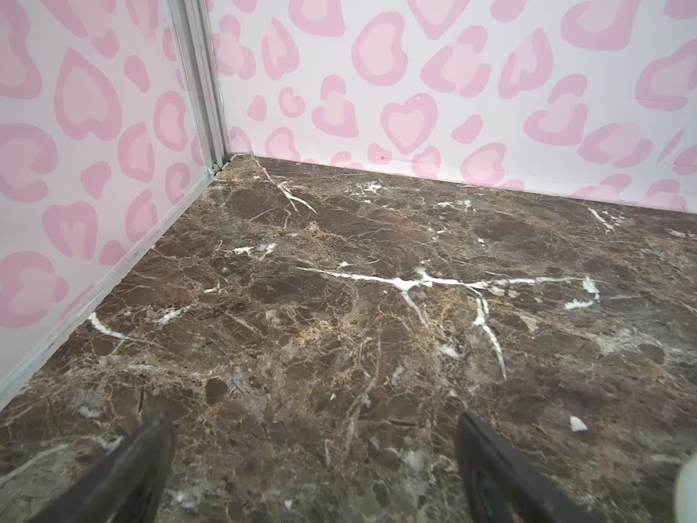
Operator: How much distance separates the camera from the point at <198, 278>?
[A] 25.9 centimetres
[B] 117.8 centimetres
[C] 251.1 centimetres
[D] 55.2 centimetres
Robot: [A] 25.9 centimetres
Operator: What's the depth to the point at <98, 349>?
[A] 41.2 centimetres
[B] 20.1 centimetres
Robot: [B] 20.1 centimetres
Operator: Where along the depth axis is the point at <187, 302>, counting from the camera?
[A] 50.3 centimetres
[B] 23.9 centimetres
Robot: [B] 23.9 centimetres
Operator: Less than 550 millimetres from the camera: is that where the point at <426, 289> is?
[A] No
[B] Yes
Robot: [B] Yes
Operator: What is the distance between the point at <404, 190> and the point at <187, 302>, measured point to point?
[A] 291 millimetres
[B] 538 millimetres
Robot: [A] 291 millimetres
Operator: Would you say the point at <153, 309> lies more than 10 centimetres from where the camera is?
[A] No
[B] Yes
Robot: [B] Yes
